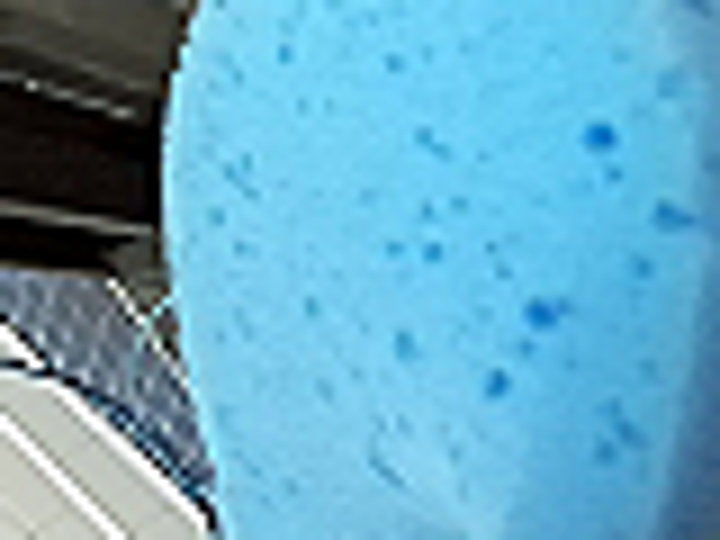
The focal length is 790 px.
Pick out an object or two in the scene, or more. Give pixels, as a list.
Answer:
- bright blue soft sponge [517, 238]

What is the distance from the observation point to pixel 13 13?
0.704 feet

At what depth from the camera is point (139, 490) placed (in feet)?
3.974

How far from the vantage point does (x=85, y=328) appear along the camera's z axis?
1.228 meters

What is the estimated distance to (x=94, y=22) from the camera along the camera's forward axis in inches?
9.18

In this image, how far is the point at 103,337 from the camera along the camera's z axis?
121.0cm

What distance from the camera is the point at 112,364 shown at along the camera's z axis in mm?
1222

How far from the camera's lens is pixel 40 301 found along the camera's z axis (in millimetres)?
1264

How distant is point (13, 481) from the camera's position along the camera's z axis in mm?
1144
